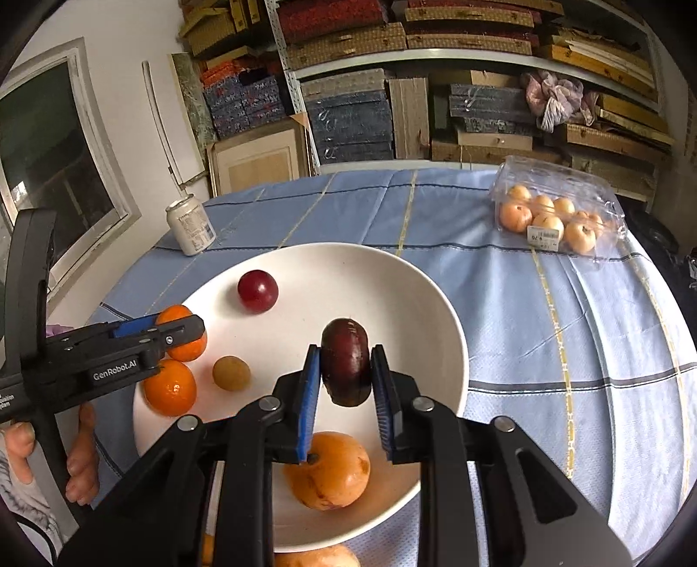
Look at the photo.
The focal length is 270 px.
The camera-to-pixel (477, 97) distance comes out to 80 centimetres.
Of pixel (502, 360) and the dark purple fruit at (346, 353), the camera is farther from pixel (502, 360).
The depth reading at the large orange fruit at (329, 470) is 10 centimetres.
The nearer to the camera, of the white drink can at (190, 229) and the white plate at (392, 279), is the white plate.
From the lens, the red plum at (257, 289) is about 23 centimetres away.
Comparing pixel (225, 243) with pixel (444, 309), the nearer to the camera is pixel (444, 309).
